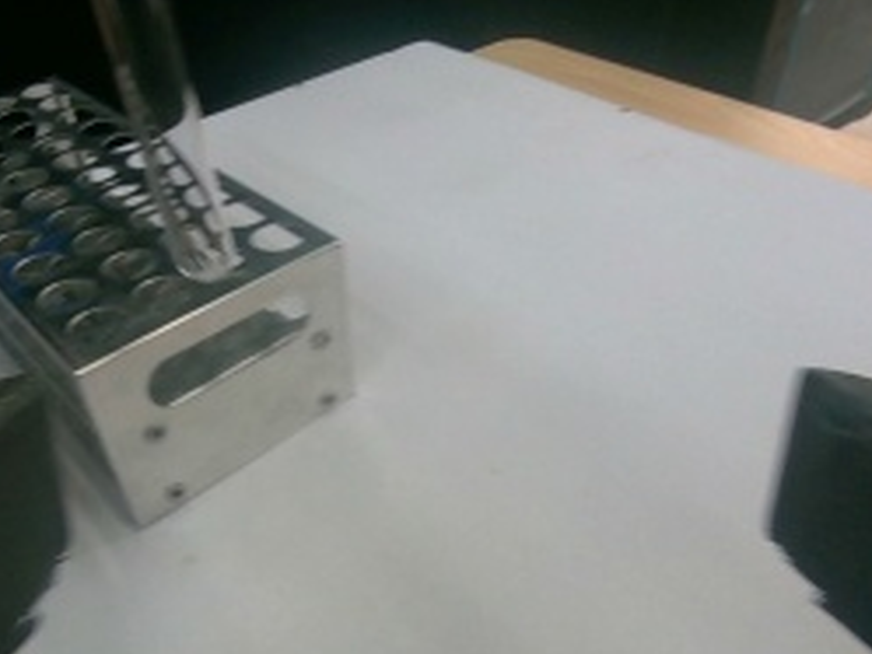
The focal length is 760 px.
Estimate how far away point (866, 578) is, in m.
0.07
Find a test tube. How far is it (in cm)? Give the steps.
Pixel: (138, 36)
Opposite edges: (136, 140), (200, 120)
Apparent size = sqrt((200 - 136)^2 + (140 - 120)^2) = 67 px
Real size: about 1.4 cm
Depth = focal length * real size / apparent size = 760 * 1.4 / 67 = 15.9 cm
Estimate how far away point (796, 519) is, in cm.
8.3
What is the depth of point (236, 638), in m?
0.24
